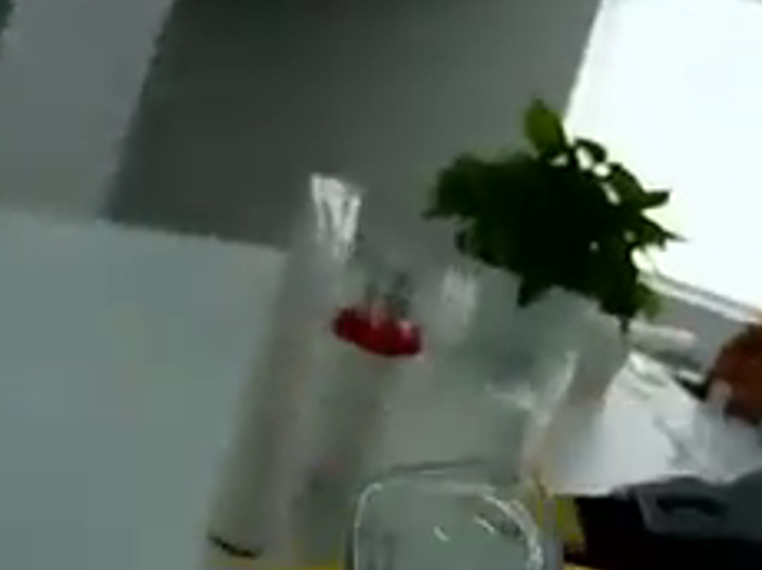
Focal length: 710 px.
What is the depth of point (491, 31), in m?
2.85
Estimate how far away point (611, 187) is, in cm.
103.3
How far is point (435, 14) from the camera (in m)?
2.98
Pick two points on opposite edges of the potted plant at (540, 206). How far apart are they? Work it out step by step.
Physical span: about 36.3 cm
Edges: (467, 152), (655, 293)
Span in the image = sqrt((655 - 467)^2 + (293 - 152)^2) = 235 px
